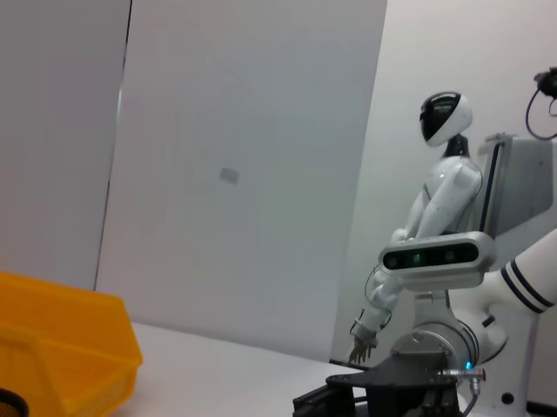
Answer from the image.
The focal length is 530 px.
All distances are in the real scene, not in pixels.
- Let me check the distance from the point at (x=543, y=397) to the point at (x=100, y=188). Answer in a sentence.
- Measured in 3D, the distance from the point at (x=543, y=397) to the point at (x=100, y=188) is 2529 mm.
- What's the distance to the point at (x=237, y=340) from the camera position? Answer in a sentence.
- Relative to the camera, the point at (x=237, y=340) sits at a depth of 856 mm.
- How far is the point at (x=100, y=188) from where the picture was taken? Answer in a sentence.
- Relative to the camera, the point at (x=100, y=188) sits at a depth of 859 mm.
